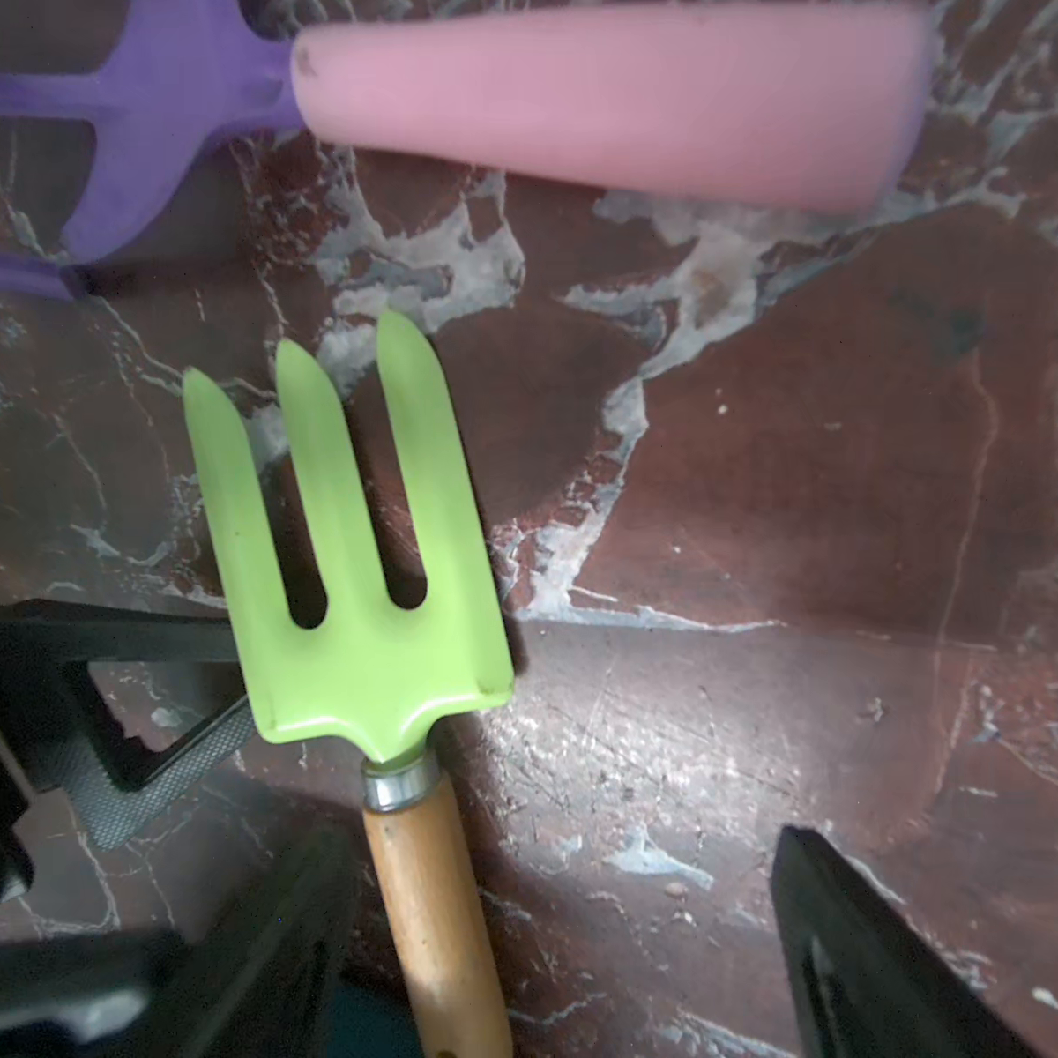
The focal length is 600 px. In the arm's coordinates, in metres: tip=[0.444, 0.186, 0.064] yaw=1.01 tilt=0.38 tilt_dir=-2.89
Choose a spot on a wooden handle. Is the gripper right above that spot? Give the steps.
Wooden handle: at (418, 846)
Spot straight below the gripper: (620, 707)
Error right in the image ≈ -0.046 m
Error up in the image ≈ -0.034 m
Image right, in the arm's axes = (cos(yaw), sin(yaw)) = (cos(1.01), sin(1.01)) = (0.532, 0.847)
Image up, in the arm's axes = (-sin(yaw), cos(yaw)) = (-0.847, 0.532)
Move = error right * image right + error up * image up = -0.046 * (0.532, 0.847) + (-0.034) * (-0.847, 0.532) = (0.004, -0.057) m
Target = tip + move = (0.444, 0.186) + (0.004, -0.057) = (0.448, 0.129) m
Distance to move = sqrt(0.004^2 + (-0.057)^2) = 0.057 m
Lined up (within 0.02 m)? 0.057 >= 0.02, so no
